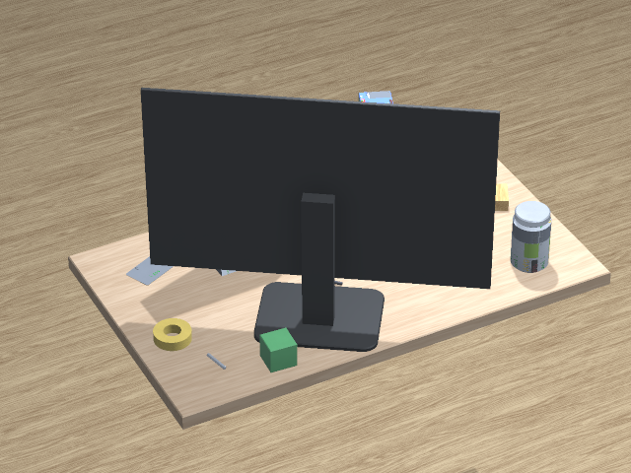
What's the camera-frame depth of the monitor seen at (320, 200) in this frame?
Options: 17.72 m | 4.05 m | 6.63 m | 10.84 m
4.05 m
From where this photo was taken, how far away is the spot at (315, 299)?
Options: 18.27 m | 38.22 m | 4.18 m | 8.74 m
4.18 m
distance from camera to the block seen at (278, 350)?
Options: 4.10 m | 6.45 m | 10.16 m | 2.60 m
4.10 m
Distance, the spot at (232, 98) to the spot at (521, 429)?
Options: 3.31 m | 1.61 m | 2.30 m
1.61 m
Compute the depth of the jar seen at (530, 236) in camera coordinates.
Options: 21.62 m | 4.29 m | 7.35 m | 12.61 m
4.29 m
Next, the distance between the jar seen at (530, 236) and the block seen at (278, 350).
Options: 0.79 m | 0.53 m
0.53 m
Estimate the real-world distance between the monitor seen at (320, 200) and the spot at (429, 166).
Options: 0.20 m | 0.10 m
0.20 m
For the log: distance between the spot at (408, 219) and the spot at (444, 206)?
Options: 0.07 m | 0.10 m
0.07 m
